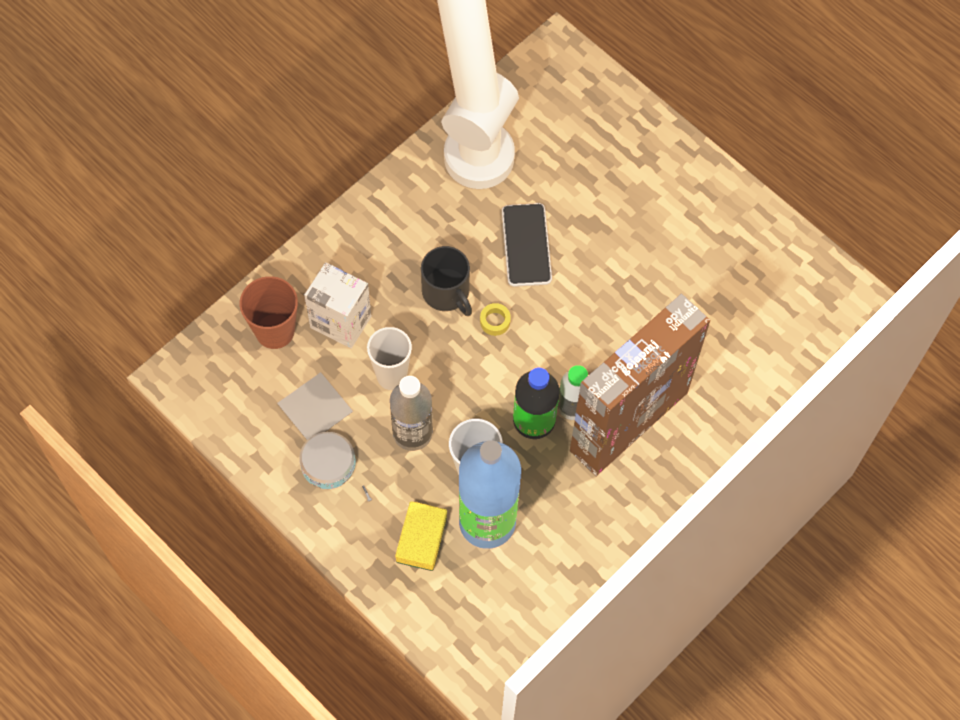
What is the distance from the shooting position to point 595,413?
2579 millimetres

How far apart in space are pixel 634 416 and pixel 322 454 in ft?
1.590

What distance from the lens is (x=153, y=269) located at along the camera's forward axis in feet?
12.200

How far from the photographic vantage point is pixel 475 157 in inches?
115.27

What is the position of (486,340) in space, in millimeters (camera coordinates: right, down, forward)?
(10, -31, 2868)

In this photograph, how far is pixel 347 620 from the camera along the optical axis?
11.240 feet

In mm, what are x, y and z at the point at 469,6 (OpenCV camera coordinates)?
(-15, -509, 2571)

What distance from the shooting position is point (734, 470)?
7.499 ft

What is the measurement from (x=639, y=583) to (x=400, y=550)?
50.4 cm

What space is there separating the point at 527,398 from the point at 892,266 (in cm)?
134.7

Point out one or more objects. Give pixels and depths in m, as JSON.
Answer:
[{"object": "phone", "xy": [526, 245], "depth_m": 2.928}]

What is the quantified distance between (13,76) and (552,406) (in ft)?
5.866

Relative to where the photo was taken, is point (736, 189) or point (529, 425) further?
point (736, 189)

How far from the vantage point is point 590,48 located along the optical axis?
3091mm

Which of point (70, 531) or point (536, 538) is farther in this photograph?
point (70, 531)

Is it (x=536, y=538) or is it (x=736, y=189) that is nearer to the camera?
(x=536, y=538)

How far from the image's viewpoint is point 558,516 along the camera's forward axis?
9.027 ft

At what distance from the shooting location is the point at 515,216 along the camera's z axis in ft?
9.675
